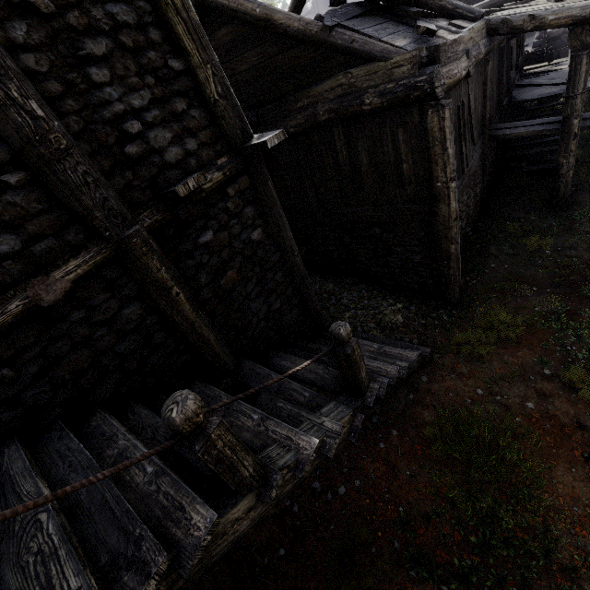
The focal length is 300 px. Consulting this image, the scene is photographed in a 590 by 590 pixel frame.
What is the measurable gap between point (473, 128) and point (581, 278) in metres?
4.63

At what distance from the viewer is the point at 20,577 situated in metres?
1.83

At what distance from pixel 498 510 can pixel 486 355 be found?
2973 mm

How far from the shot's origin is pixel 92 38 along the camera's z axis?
3121mm

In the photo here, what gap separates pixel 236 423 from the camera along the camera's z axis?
11.8 feet

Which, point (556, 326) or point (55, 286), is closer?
point (55, 286)

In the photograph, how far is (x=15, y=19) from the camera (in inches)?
105

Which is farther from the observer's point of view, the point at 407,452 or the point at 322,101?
the point at 322,101

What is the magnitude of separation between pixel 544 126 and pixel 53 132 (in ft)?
39.3

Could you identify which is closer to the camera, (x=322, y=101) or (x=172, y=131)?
(x=172, y=131)

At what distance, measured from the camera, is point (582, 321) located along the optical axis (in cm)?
637

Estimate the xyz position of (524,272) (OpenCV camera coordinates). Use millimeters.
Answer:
(6106, -602, 7863)

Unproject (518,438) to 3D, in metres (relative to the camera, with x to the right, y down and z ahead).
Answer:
(3.87, 2.48, 5.10)

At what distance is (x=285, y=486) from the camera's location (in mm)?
2881

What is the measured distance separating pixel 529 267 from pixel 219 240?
26.9ft

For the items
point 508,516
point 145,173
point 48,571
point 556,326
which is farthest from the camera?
point 556,326

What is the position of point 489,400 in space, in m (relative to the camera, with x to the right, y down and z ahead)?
(3.76, 2.04, 5.69)

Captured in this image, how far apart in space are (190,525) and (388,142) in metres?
7.06

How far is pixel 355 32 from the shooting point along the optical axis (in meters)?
5.73

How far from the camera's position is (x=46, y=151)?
9.18 ft

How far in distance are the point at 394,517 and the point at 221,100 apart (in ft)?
22.7

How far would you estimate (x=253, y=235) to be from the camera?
5031 mm

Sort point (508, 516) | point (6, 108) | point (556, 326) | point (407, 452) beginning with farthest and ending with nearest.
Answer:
point (556, 326) > point (407, 452) > point (508, 516) > point (6, 108)
